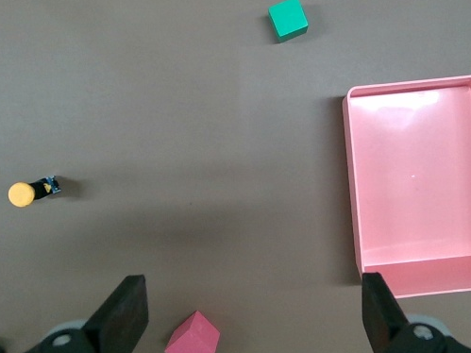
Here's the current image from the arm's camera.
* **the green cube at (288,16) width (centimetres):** 4.9
